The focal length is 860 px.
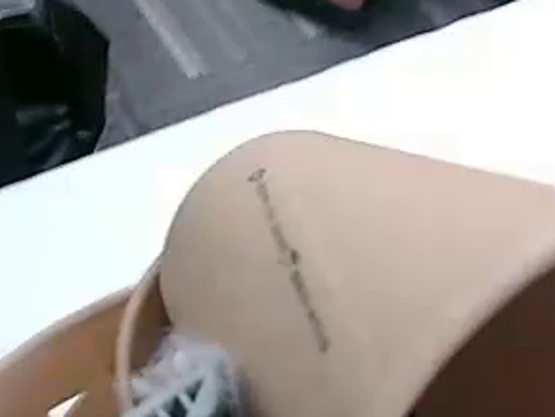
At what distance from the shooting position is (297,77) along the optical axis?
59.05 inches

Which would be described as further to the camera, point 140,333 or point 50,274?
point 50,274

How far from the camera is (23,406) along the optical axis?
7.58 inches

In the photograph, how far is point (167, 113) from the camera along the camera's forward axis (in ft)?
4.704

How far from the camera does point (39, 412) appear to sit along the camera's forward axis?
19.7 cm

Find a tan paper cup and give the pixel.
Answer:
(488,341)

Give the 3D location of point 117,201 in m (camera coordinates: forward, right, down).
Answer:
(0.399, -0.074, -0.003)

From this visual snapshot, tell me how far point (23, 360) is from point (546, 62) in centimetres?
36.0

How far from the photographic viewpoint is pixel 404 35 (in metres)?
1.580

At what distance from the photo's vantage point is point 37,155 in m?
0.792

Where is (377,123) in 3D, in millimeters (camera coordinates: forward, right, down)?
(432, 50, -43)

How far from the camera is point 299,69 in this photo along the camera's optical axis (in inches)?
59.64

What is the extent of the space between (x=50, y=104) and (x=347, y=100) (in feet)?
1.374

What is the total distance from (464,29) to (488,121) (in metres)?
0.069

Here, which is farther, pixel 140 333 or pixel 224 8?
pixel 224 8

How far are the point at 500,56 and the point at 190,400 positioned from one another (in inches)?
15.23

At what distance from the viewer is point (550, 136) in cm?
43.1
